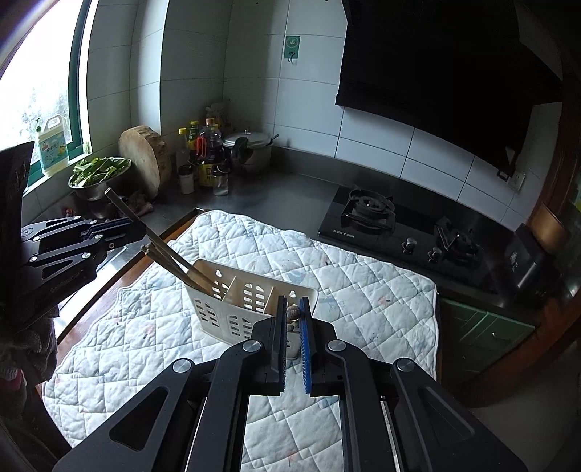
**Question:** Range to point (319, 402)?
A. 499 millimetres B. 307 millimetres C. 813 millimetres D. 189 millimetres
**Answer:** B

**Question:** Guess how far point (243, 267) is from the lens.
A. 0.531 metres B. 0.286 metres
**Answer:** A

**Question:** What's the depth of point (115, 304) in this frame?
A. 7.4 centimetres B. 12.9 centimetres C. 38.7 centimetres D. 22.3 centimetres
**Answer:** C

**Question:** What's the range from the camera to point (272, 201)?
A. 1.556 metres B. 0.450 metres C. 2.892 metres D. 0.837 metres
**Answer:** D

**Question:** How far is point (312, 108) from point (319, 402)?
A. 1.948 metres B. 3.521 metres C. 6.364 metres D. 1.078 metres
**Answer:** D

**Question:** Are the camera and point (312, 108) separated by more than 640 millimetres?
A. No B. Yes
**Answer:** B

